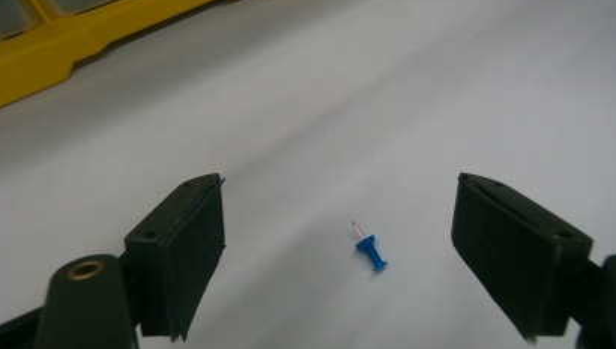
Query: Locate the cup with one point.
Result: I can't find the cup in this picture.
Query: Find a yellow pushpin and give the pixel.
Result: I can't answer that: there isn't a yellow pushpin in the photo.
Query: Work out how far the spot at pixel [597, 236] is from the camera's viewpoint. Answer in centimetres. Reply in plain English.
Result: The spot at pixel [597, 236] is at a depth of 14.5 centimetres.
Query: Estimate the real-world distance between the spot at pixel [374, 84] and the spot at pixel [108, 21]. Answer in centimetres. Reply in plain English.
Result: The spot at pixel [374, 84] and the spot at pixel [108, 21] sit about 15.9 centimetres from each other.
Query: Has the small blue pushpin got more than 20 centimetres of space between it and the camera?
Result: No.
